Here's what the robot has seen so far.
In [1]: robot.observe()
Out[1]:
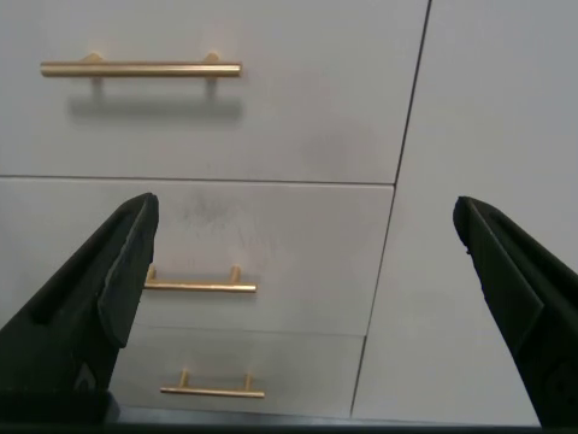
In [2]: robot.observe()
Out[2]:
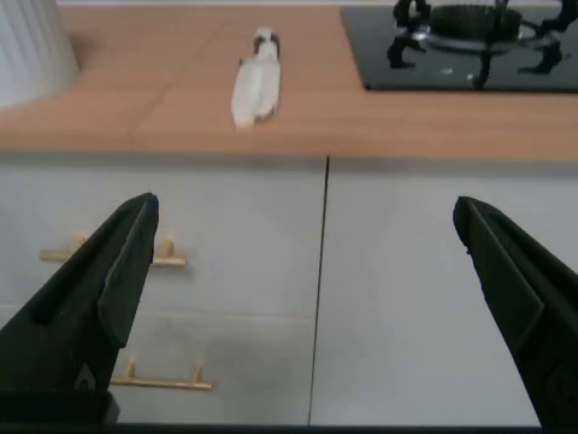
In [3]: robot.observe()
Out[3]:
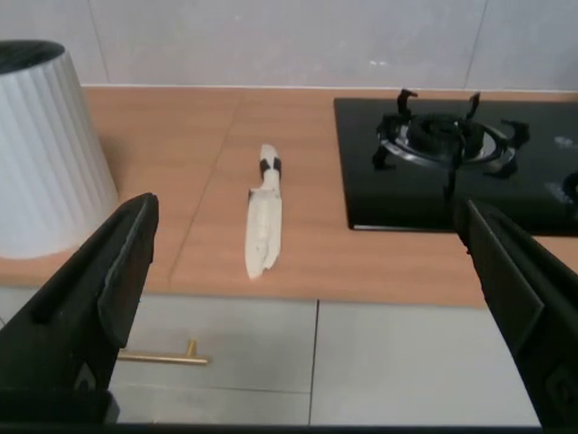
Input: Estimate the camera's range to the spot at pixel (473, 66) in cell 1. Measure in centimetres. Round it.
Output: ~29 centimetres
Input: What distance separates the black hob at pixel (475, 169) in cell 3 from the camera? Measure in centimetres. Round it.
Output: ~57 centimetres
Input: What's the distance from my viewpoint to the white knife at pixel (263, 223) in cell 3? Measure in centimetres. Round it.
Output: ~45 centimetres
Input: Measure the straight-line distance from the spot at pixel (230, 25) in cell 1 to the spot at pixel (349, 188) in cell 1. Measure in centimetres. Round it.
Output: ~17 centimetres
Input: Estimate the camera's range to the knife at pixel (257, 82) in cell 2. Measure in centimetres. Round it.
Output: ~33 centimetres
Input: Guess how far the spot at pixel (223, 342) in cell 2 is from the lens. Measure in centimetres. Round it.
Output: ~53 centimetres
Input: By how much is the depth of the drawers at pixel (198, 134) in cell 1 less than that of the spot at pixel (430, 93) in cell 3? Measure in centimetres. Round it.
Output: 52 centimetres
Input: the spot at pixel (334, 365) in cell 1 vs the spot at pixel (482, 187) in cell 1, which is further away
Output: The spot at pixel (334, 365) in cell 1
